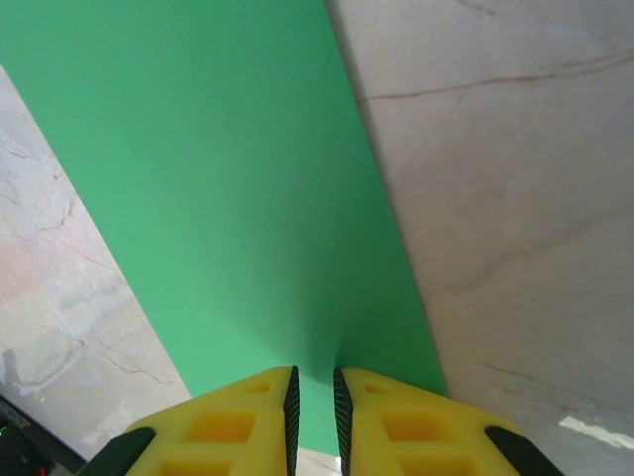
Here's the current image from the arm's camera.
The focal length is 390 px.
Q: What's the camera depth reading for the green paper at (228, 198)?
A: 8.4 centimeters
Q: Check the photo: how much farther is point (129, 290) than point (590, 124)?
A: 8.0 centimeters
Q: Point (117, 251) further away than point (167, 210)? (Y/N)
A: Y
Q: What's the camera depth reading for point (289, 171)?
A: 7.2 centimeters
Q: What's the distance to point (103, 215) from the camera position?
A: 11.4 centimeters
